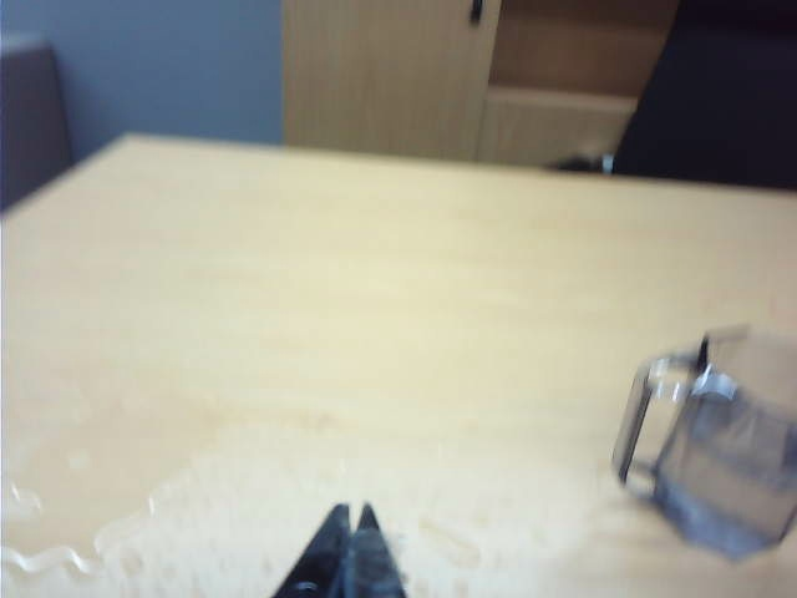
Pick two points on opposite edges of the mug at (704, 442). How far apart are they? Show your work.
Physical size ≈ 11.2 cm
Edges: (704, 335), (704, 546)
Size in pixels = 546 − 335 = 211 px
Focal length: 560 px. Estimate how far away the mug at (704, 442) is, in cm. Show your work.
Depth = focal length × physical size / size in pixels = 560 × 11.2 / 211 = 29.7 cm
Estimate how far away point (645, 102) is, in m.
1.477
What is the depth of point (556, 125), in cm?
159.5
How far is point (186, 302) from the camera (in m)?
0.475
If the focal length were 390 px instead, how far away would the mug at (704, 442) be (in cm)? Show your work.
Depth = focal length × physical size / size in pixels = 390 × 11.2 / 211 = 20.7 cm
